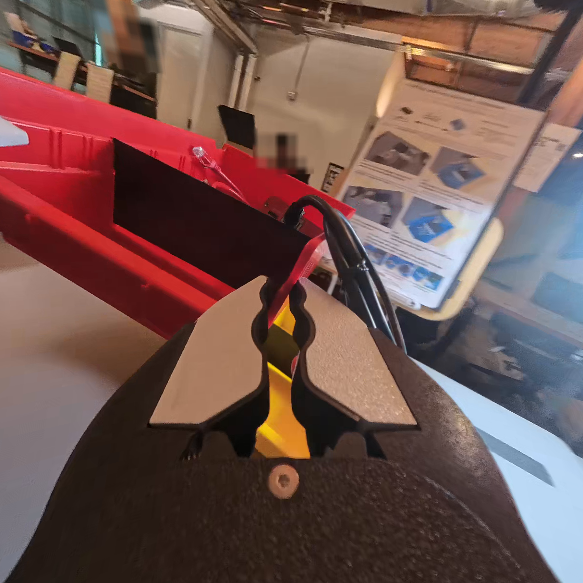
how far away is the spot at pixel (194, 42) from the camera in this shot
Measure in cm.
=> About 440.7 cm from the camera.
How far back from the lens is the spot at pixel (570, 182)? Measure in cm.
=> 223.5 cm.
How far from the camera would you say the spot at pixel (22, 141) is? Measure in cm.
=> Roughly 15.3 cm from the viewpoint.
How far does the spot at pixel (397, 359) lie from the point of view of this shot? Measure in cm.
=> About 8.1 cm from the camera.
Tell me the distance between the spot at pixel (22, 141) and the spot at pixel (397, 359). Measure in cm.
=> The distance is about 23.4 cm.
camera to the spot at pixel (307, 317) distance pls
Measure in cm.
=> Around 9.9 cm.
